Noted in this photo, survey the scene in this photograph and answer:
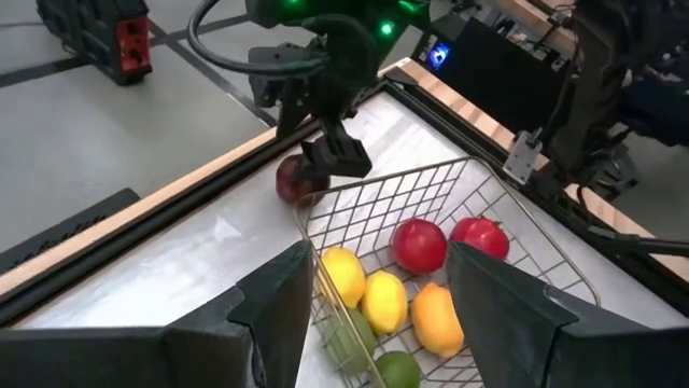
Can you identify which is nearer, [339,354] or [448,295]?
[339,354]

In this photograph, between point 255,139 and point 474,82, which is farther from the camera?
point 474,82

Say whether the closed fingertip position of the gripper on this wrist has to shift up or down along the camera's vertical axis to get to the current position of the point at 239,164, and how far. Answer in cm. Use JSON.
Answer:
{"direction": "up", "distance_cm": 6.2}

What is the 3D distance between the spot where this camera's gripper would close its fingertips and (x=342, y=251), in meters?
0.286

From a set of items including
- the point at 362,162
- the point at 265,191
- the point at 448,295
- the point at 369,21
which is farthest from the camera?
the point at 265,191

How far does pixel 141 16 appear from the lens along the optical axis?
141.1 cm

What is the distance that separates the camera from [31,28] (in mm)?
1574

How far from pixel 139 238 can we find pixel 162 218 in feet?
0.096

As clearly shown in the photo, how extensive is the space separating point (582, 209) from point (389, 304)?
1.701ft

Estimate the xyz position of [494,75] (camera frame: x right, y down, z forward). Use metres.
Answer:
(0.738, -0.612, 1.748)

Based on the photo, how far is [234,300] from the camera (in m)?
0.067

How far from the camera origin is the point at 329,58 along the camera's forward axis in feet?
1.037

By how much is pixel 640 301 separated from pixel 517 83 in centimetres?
135.2

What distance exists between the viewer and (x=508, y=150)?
2.377 feet

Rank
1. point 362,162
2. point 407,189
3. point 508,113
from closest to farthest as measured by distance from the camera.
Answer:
point 362,162, point 407,189, point 508,113

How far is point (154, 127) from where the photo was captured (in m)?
1.501

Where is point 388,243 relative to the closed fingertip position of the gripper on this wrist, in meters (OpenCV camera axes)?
(0.044, 0.043, 0.368)

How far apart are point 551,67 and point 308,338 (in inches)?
68.82

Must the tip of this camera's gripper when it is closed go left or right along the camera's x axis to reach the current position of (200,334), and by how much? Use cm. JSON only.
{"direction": "left", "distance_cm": 2.8}

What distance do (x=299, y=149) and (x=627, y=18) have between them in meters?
0.411

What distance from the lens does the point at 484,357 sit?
8.2cm

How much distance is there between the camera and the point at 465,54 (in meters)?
1.806

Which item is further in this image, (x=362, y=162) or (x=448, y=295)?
(x=448, y=295)

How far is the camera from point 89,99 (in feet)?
4.785

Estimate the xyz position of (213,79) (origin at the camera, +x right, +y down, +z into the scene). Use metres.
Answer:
(-0.705, -0.620, 1.819)

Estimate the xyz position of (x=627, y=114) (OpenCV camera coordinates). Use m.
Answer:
(1.700, -0.504, 2.101)

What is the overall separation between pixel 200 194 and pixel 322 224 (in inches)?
6.00
